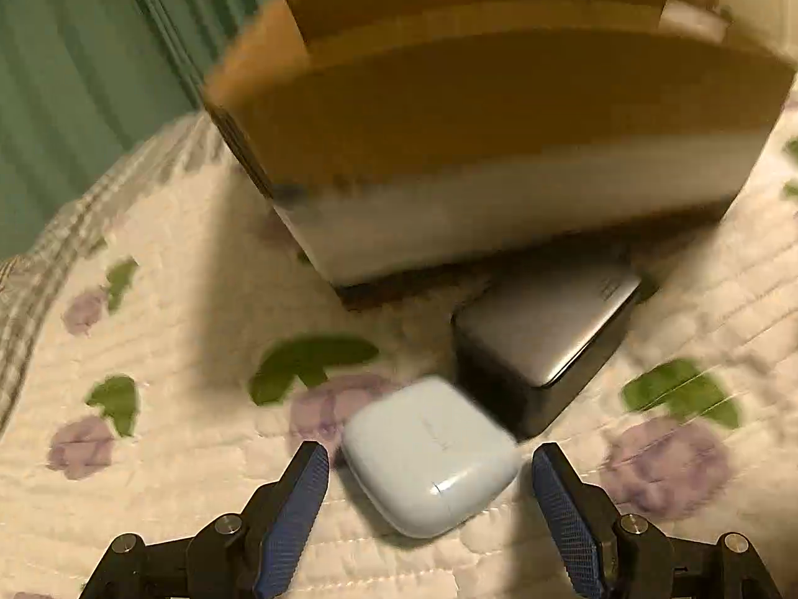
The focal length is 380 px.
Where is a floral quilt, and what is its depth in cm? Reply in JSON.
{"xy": [163, 485], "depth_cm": 11.7}
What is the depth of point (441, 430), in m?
0.108
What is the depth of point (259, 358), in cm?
14.6
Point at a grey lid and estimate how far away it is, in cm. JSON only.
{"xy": [545, 339], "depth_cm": 10.9}
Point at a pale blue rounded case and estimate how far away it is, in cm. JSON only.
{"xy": [431, 455], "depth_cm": 10.3}
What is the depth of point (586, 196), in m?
0.117
